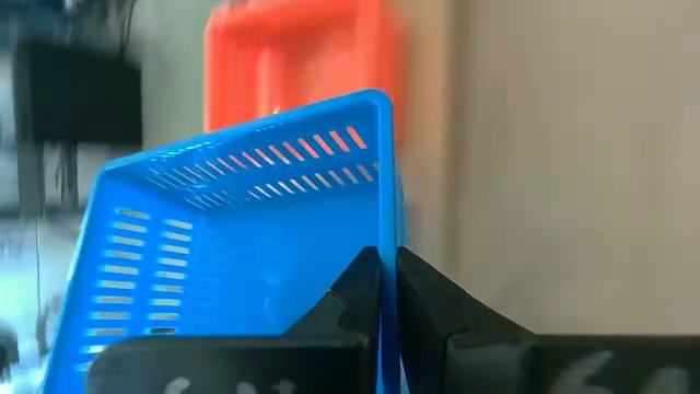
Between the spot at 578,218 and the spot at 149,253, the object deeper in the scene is the spot at 578,218.
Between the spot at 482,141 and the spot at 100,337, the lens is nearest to the spot at 100,337.
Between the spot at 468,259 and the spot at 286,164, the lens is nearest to the spot at 286,164.
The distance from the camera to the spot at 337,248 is 16 centimetres.
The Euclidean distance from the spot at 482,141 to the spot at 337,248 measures 16 centimetres.
